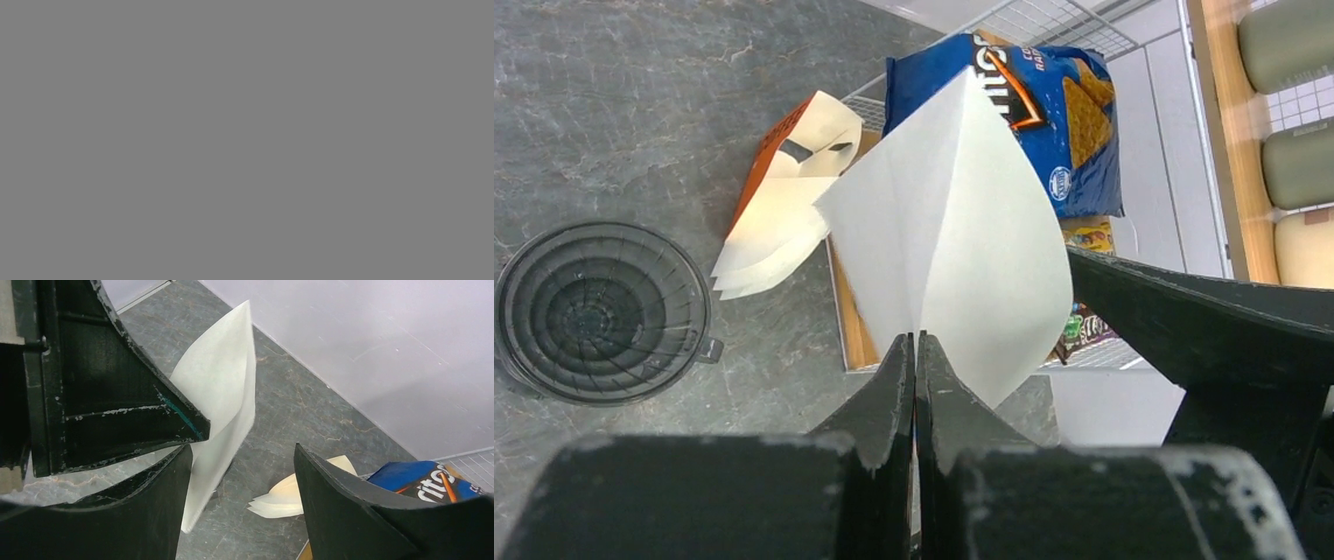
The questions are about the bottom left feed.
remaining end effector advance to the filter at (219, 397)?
24 millimeters
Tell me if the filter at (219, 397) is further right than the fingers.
nope
